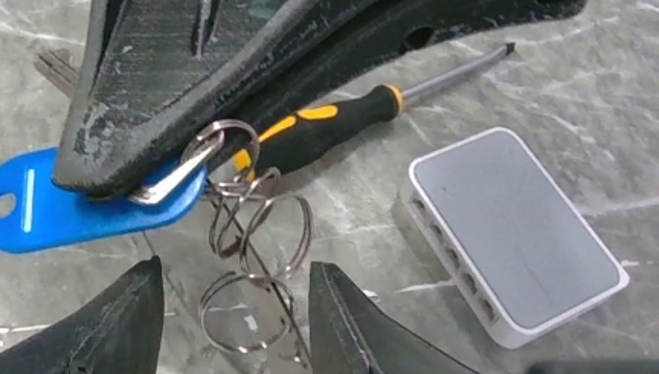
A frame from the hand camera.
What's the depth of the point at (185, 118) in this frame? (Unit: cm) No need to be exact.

12 cm

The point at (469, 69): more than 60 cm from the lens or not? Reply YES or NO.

NO

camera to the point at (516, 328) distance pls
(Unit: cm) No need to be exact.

31 cm

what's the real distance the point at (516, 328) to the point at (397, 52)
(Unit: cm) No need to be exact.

20 cm

